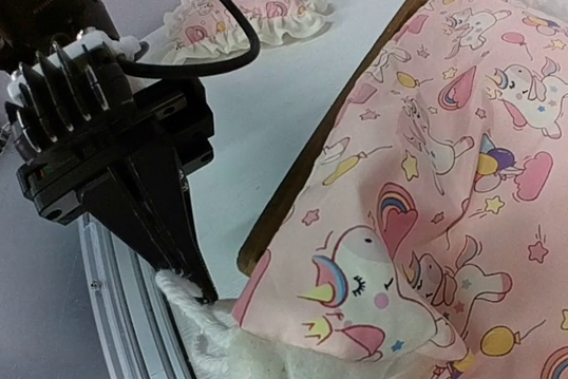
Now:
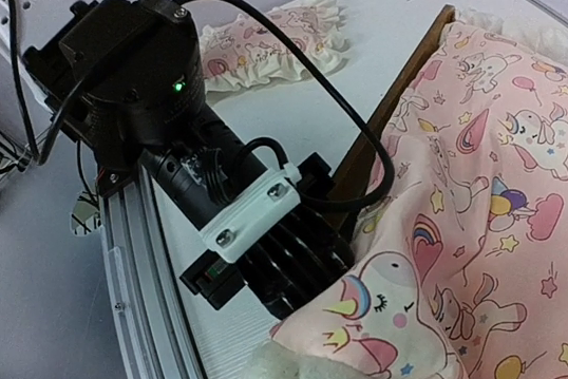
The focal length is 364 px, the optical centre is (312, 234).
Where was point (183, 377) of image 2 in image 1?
[163, 359]
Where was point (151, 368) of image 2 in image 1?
[129, 349]
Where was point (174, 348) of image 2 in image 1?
[153, 327]
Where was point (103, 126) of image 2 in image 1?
moved
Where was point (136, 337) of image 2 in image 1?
[113, 316]
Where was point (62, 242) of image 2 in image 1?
[38, 222]
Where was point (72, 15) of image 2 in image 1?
out of view
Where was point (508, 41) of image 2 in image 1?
out of view
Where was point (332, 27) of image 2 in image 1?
out of view
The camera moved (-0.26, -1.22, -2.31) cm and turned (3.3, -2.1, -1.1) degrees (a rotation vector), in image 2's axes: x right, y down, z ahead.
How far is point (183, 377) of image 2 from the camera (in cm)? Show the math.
In image 1: (163, 359)
Lens distortion: too large to triangulate
Depth by eye ~ 33.9 cm
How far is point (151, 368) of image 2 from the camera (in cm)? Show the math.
In image 1: (129, 349)
Lens distortion: too large to triangulate
Depth by eye ~ 34.7 cm
